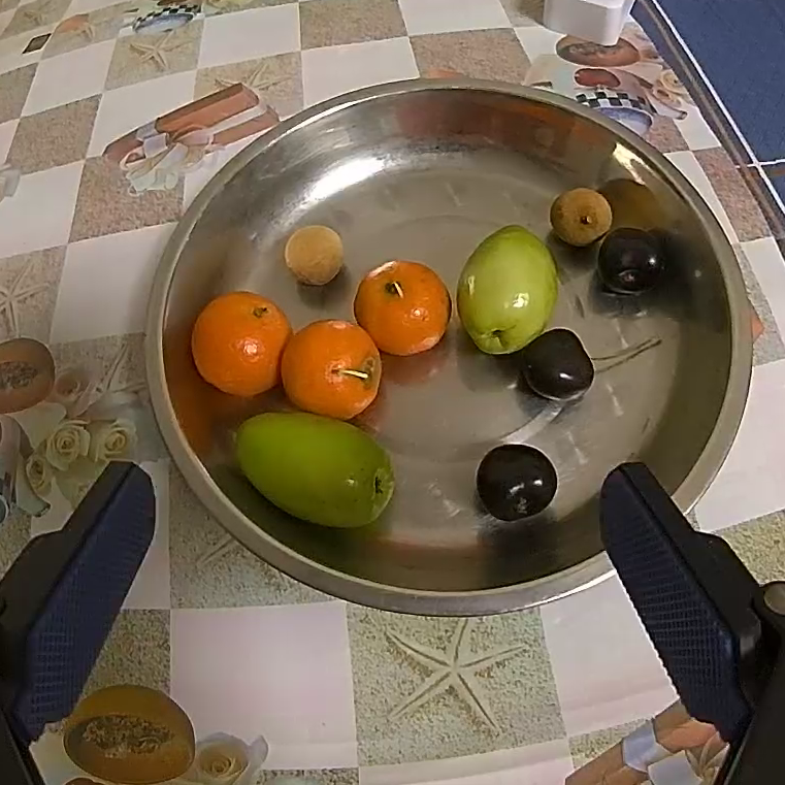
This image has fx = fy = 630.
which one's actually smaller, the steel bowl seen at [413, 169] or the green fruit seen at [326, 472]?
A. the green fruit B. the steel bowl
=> A
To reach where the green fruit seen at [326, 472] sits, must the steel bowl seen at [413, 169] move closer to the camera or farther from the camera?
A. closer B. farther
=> A
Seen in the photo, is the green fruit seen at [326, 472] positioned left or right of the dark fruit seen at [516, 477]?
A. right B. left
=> B
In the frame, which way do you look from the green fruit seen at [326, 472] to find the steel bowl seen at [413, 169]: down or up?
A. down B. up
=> B
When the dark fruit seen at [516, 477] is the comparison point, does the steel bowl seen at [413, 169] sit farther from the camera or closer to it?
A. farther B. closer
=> A
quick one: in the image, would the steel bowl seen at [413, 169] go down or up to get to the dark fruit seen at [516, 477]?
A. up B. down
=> B
